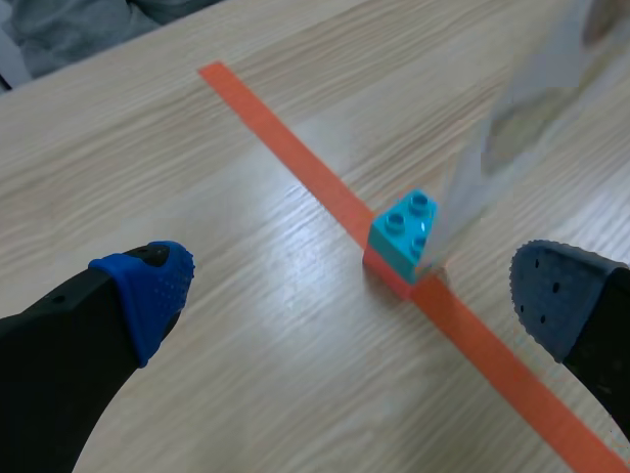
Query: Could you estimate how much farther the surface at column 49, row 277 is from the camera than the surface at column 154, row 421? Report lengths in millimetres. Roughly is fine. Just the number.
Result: 36
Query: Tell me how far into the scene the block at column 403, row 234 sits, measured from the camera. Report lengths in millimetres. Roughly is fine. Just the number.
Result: 186
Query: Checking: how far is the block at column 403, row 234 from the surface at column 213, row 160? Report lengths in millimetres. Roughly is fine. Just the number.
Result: 135
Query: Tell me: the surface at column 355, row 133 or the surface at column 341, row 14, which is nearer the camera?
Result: surface at column 355, row 133
